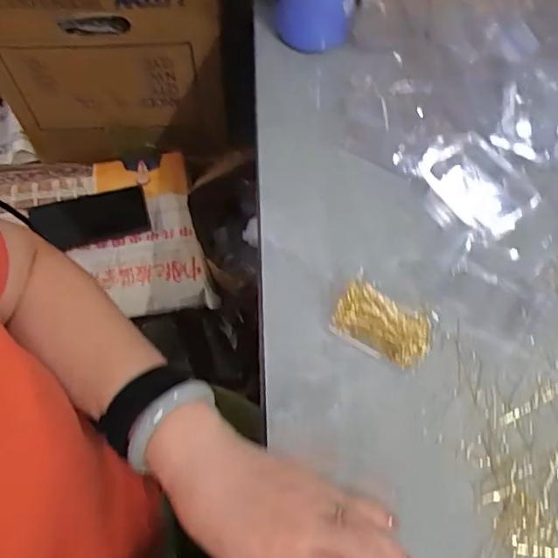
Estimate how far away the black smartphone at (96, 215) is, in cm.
74.3
